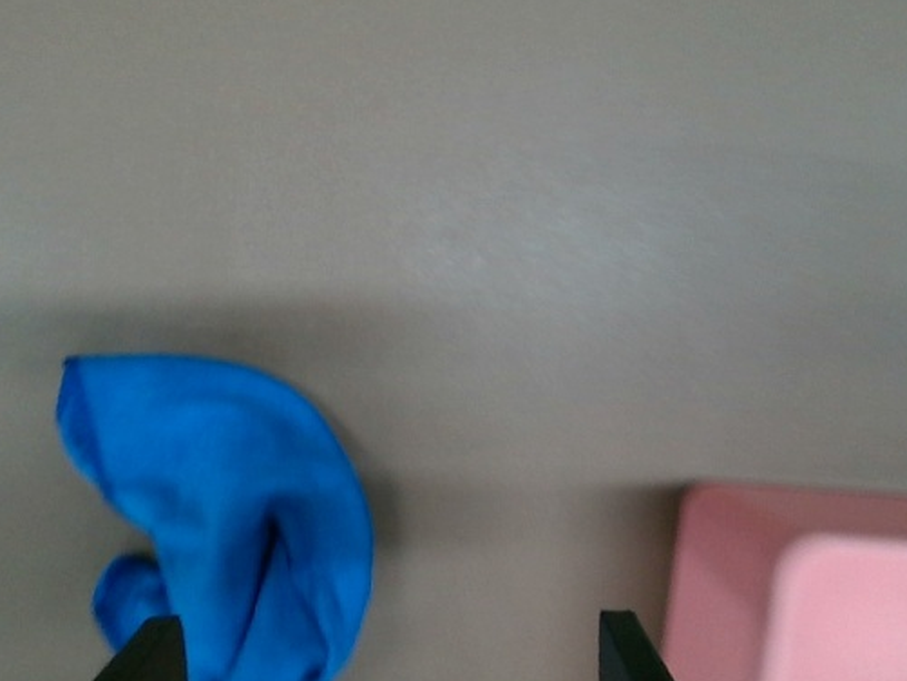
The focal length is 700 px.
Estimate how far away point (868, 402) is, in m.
0.32
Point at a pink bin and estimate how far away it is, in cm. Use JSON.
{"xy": [855, 613], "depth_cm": 28.8}
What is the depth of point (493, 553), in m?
0.32
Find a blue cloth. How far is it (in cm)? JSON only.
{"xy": [203, 450], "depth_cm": 29.0}
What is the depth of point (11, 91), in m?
0.29
